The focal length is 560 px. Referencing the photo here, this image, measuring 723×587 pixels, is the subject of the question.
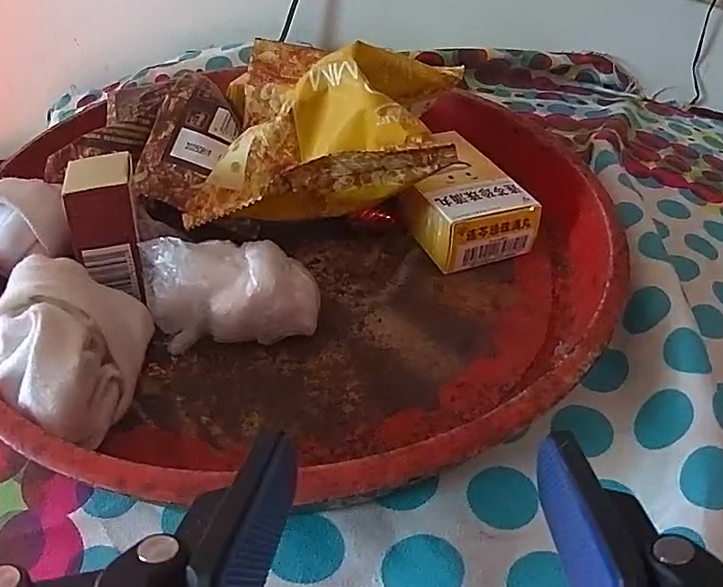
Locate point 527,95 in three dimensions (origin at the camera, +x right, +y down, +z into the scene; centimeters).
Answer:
(14.2, -17.2, 44.9)

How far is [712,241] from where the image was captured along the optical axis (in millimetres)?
294

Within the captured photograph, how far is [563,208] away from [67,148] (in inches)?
9.98

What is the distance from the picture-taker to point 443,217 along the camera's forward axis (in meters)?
0.244

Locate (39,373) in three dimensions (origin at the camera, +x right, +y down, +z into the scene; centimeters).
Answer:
(-9.5, 2.3, 14.4)

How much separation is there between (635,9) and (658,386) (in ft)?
1.334

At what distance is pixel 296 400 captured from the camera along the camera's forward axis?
0.201 meters

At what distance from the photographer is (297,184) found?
9.06 inches

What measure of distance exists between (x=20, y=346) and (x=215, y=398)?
2.97 inches

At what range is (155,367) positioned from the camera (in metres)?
0.209

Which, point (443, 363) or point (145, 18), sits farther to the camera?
point (145, 18)

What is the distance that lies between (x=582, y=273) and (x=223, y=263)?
0.159 metres

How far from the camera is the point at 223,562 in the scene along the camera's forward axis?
73 millimetres

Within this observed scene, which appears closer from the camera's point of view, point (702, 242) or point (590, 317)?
point (590, 317)

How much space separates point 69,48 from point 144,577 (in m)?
0.657

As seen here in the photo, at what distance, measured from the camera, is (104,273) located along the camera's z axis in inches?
8.48

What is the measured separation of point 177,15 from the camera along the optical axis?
0.507 metres

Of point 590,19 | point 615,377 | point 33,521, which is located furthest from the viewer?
point 590,19

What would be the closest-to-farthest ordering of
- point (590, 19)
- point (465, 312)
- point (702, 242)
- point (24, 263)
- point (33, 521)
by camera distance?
1. point (33, 521)
2. point (24, 263)
3. point (465, 312)
4. point (702, 242)
5. point (590, 19)

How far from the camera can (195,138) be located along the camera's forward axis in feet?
0.826

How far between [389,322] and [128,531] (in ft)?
0.435

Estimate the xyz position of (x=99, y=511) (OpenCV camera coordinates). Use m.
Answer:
(-0.088, 0.071, 0.160)

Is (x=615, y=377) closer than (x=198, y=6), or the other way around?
(x=615, y=377)
